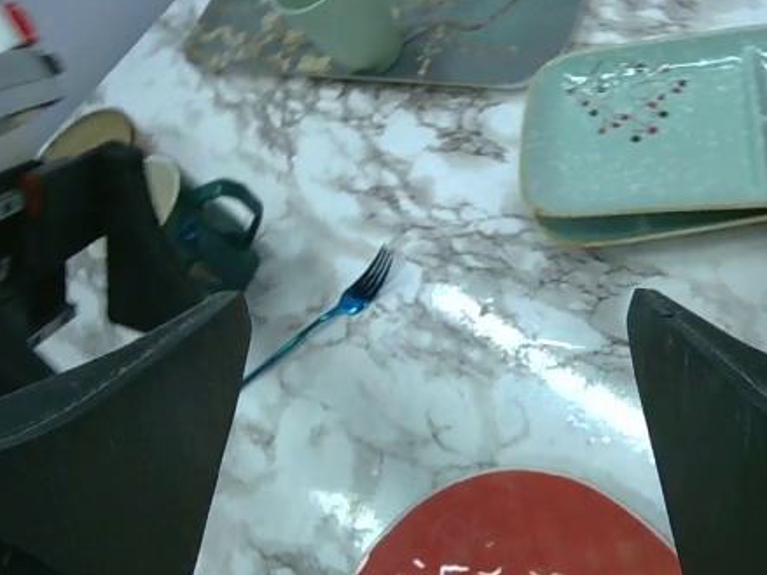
Along the image's vertical axis, the red plate located at x=512, y=551 is displaced from the dark mug located at x=212, y=242 in this direction: down.
The correct sideways move for the gripper to line up with the dark mug located at x=212, y=242 is to the left.
Horizontal move in the image needed to bring the red plate located at x=512, y=551 to the dark mug located at x=212, y=242: left.
